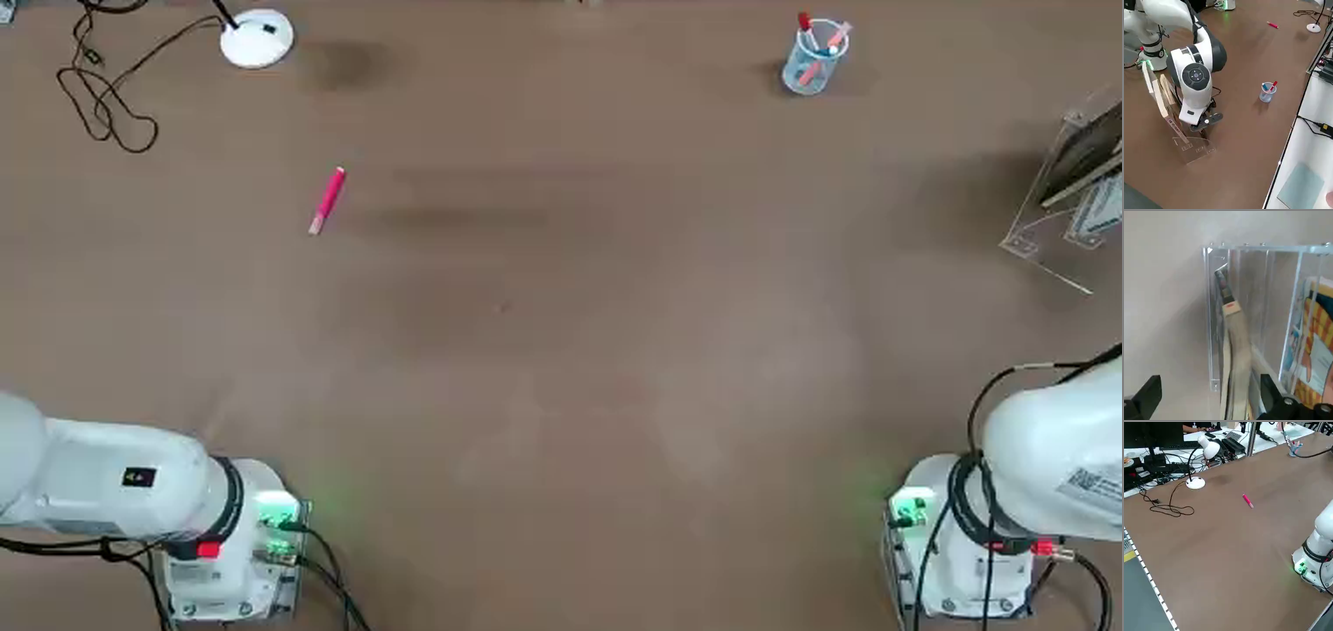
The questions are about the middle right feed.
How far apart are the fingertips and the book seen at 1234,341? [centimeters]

5.7cm

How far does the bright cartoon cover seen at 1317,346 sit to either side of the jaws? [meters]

Right: 0.084m

